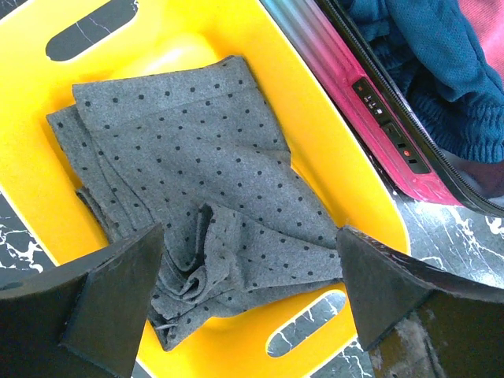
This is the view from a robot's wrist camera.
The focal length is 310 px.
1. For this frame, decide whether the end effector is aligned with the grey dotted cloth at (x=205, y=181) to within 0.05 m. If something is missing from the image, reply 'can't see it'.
no
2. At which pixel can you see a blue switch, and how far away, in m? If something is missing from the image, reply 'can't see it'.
can't see it
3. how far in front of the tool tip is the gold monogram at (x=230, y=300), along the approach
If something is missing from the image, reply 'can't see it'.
can't see it
